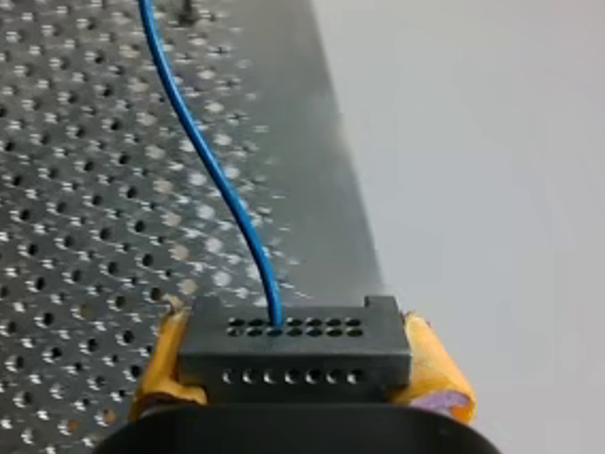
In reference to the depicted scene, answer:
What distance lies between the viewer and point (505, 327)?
389 millimetres

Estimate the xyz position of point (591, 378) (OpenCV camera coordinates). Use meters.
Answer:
(0.173, 0.091, 0.388)

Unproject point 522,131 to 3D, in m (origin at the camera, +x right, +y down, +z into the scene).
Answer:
(0.135, -0.058, 0.400)

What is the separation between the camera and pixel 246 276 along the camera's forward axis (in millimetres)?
367

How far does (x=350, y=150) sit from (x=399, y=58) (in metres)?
0.065

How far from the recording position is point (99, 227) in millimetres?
360

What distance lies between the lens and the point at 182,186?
36.8cm

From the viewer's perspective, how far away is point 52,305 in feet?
1.155

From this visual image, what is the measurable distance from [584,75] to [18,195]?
34.7cm

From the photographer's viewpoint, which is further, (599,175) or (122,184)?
(599,175)

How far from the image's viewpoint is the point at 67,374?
0.349 m

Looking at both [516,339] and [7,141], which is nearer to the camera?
[7,141]

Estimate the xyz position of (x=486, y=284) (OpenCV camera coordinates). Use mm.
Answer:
(111, 35, 390)

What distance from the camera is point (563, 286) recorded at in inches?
15.46

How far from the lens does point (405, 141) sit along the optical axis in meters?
0.390

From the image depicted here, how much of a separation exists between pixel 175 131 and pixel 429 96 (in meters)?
0.154

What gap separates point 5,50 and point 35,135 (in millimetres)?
52

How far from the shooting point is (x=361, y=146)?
0.386m

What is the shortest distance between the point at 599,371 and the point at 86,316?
0.303 meters

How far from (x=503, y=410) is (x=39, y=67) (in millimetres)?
337

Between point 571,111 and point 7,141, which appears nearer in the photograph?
point 7,141
